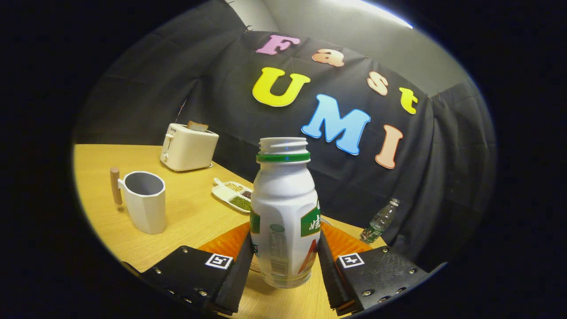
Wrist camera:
Work out how far the point at (167, 171) is from the camera's viewpoint. In cm, please. ~36.1 centimetres
is the point at (289, 67) behind the point at (280, 163) depth-wise
Yes or no? yes
Please tell me the depth of the point at (242, 131) as seen from the camera. In cm, please. ~77.2 centimetres
Could you tell me how far apart the point at (289, 67) and the point at (242, 131) really are in cm? ~56.8 centimetres
Estimate depth: the point at (314, 141). In cm, please. ~75.5 centimetres
Camera-to-point at (219, 157) range in cm? ~79.5 centimetres
Depth reading at the point at (337, 194) in cm? ~76.7 centimetres
